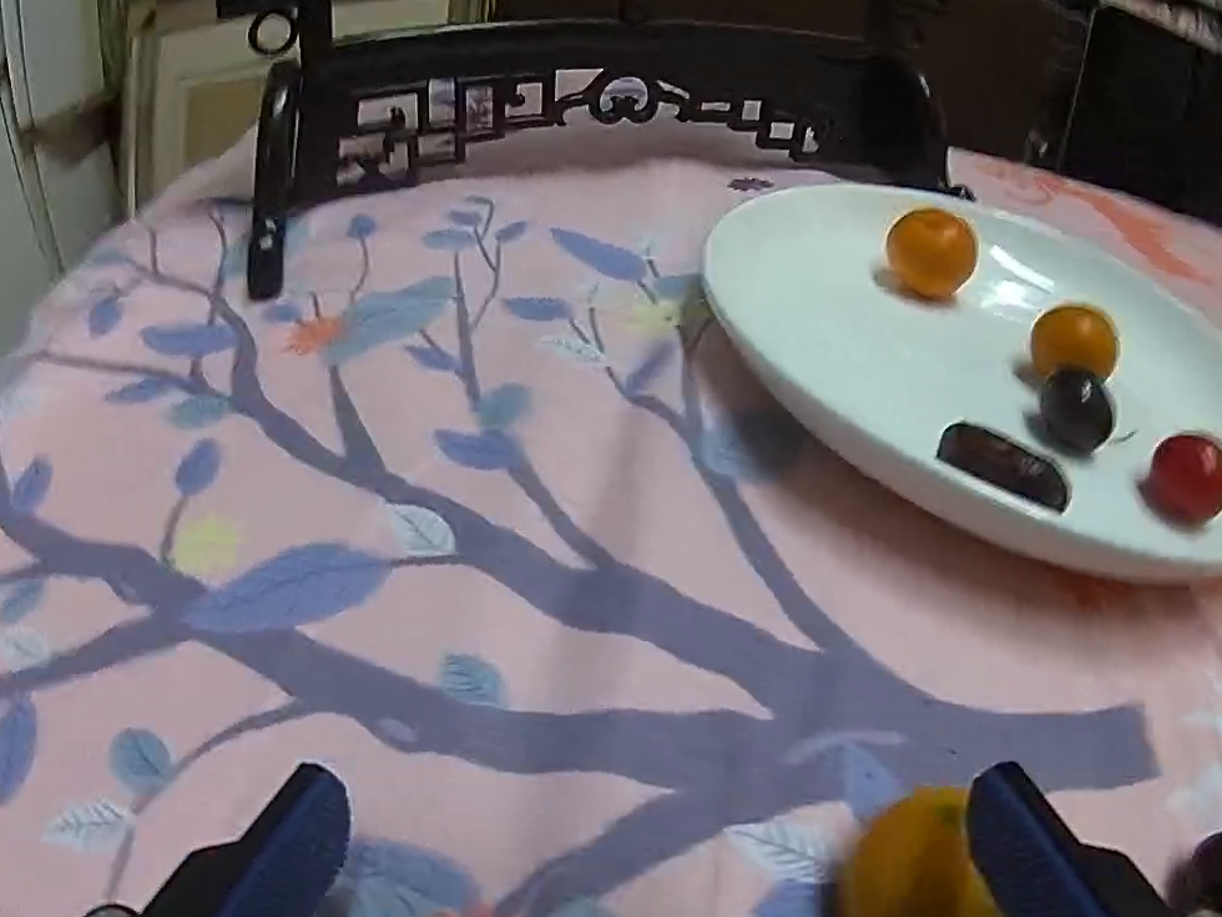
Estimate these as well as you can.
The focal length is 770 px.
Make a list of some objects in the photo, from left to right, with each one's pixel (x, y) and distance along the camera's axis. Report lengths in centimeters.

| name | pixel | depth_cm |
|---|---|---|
| small orange fruit | [930, 252] | 29.4 |
| dark brown round fruit | [1075, 403] | 23.1 |
| small orange fruit | [1081, 336] | 25.1 |

